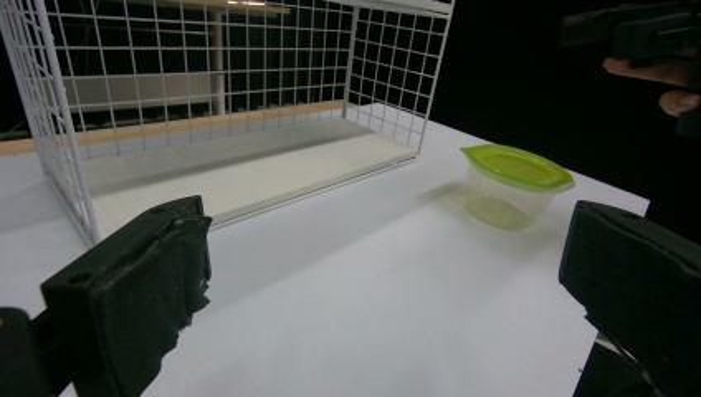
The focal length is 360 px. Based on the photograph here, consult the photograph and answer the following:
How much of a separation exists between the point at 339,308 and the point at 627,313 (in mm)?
196

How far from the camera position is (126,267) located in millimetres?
60

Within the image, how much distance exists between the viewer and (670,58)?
27.8 centimetres

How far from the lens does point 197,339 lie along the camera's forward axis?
0.213 meters

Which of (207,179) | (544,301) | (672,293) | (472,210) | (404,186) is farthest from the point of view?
(404,186)

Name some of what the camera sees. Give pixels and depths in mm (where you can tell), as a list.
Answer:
- wire rack (222, 106)
- tub (513, 186): 339 mm

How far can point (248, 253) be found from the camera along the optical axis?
28.9 centimetres

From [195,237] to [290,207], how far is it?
28.1 centimetres

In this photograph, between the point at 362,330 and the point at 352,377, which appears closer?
the point at 352,377

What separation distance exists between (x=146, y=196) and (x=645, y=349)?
34.1 cm

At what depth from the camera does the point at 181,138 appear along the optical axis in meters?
0.442

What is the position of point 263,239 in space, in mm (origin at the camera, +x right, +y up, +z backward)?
(-75, -34, -308)

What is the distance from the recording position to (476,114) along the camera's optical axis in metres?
0.810

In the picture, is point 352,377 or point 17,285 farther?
point 17,285

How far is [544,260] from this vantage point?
337 millimetres

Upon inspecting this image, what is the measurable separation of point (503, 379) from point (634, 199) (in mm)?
428

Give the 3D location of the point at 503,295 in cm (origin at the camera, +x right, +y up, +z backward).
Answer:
(12.2, -7.7, -28.7)

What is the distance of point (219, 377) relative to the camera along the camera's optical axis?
0.638 ft
